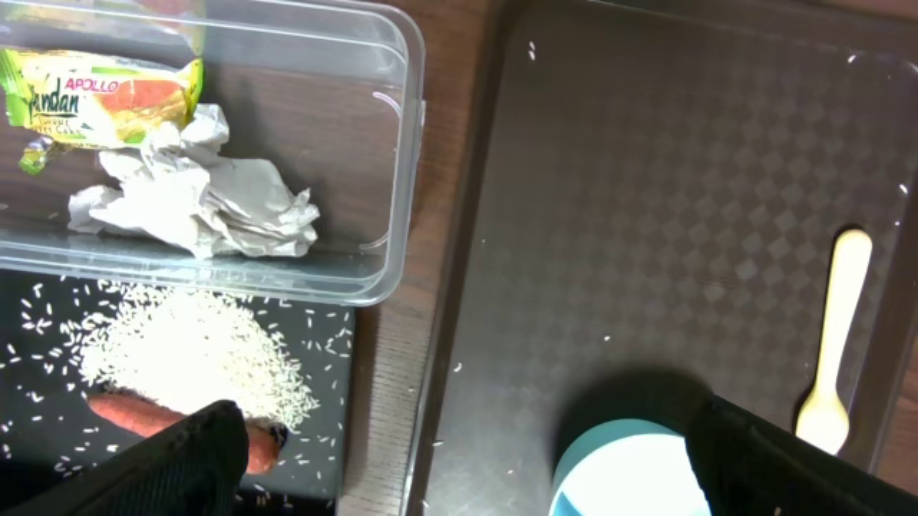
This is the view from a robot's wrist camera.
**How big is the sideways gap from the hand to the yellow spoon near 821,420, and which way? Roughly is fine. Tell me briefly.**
Maybe 0.24 meters to the right.

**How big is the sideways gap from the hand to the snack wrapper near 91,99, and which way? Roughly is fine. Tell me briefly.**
Maybe 0.22 meters to the left.

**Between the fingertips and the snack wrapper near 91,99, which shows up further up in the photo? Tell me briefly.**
The snack wrapper near 91,99 is further up in the photo.

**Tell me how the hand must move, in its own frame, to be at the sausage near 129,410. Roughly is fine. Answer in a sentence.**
You'd move 0.22 meters to the left, 0.16 meters down and 0.16 meters forward.

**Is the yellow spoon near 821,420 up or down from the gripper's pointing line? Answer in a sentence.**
Move the gripper down.

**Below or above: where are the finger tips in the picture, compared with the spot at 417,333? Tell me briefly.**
In the picture, the finger tips are below the spot at 417,333.

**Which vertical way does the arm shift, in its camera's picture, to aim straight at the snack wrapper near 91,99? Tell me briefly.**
Up, in the image.

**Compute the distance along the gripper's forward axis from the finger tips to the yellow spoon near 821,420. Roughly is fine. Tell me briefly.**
Around 0.16 meters forward.

